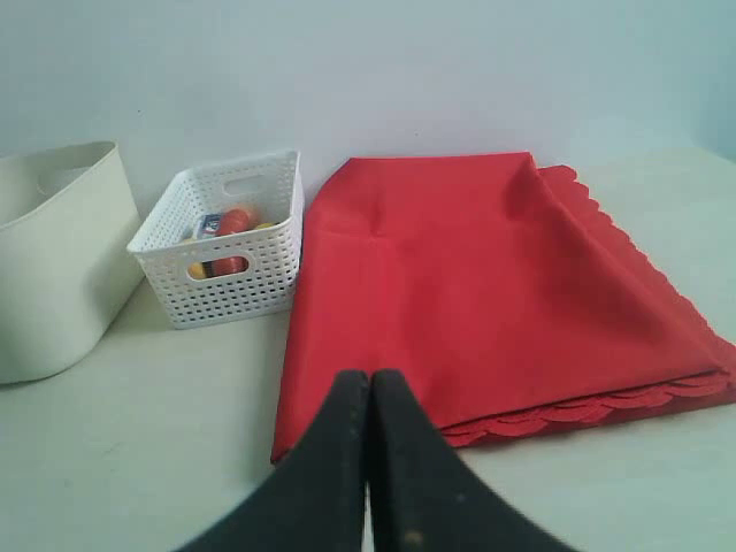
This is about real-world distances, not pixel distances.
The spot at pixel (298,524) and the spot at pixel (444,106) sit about 0.618 m from each other.
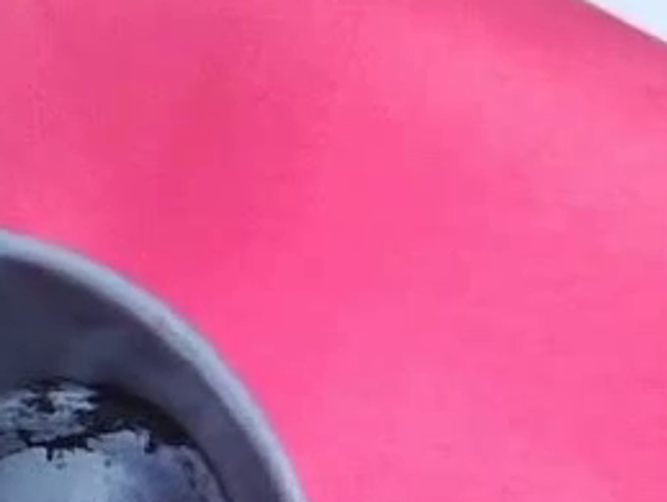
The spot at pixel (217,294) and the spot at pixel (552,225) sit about 0.051 m from each other.
